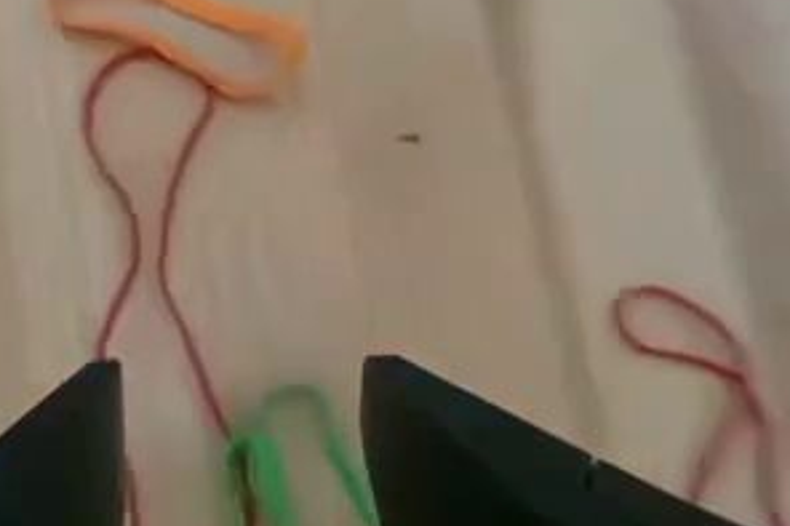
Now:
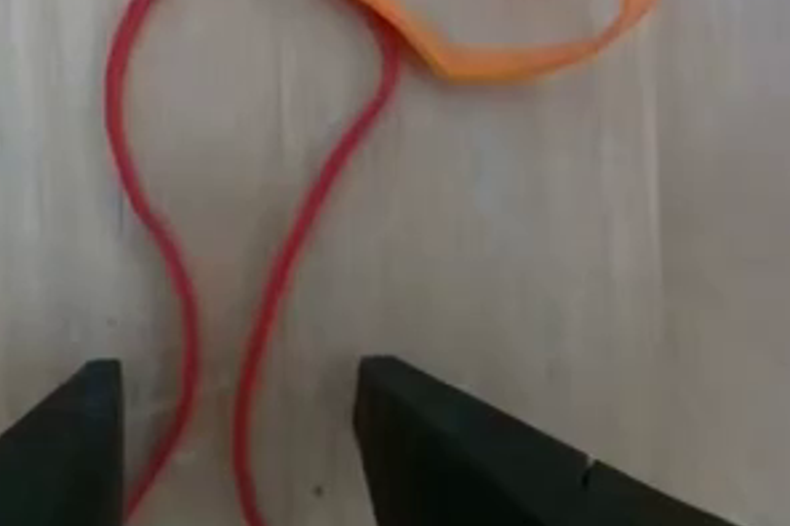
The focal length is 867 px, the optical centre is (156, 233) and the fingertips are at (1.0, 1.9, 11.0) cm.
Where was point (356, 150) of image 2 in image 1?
[201, 138]
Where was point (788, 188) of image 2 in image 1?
[389, 123]
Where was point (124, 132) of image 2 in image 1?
[94, 144]
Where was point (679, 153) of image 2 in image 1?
[339, 115]
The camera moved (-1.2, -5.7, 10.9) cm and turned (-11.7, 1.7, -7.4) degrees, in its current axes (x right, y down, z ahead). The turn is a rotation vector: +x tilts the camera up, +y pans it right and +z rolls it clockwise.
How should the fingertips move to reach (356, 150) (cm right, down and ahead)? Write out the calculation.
In image 1: (201, 138)
Lens distortion: small
Corrected for the turn = (201, 138) rotated by (11.7, -1.7, 7.4) degrees = (201, -42)
Disparity in y = -42 - 150 = -192 px
Pixels from centre = -42 - 233 = -275 px
Depth = (focal length × move down - pixels from centre × move ahead) / disparity = (867 × (-5.7) - (-275) × 10.9) / (-192) = (-4941.9 - (-2997.5)) / (-192) = -1944.4 / (-192) = 10.1 cm
Right of the camera = (x - centre x) × depth / focal length = (356 - 156) × 10.1 / 867 = 2.3 cm
Down from the camera = (y - centre y) × depth / focal length = (150 - 233) × 10.1 / 867 = -1.0 cm
From the fingertips = (right, down, depth) - fingertips = (2.3, -1.0, 10.1) - (1.0, 1.9, 11.0) = (1.3, -2.9, -0.9) cm
Between the fingers? no
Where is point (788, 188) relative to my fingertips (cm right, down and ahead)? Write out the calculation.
In image 1: (389, 123)
Lens distortion: small
Corrected for the turn = (389, 123) rotated by (11.7, -1.7, 7.4) degrees = (396, -31)
Disparity in x = 396 - 788 = -392 px
Pixels from centre = 396 - 156 = 240 px
Depth = (focal length × move right - pixels from centre × move ahead) / disparity = (867 × (-1.2) - 240 × 10.9) / (-392) = (-1040.4 - 2616) / (-392) = -3656.4 / (-392) = 9.3 cm
Right of the camera = (x - centre x) × depth / focal length = (788 - 156) × 9.3 / 867 = 6.8 cm
Down from the camera = (y - centre y) × depth / focal length = (188 - 233) × 9.3 / 867 = -0.5 cm
From the fingertips = (right, down, depth) - fingertips = (6.8, -0.5, 9.3) - (1.0, 1.9, 11.0) = (5.8, -2.4, -1.7) cm
Between the fingers? no
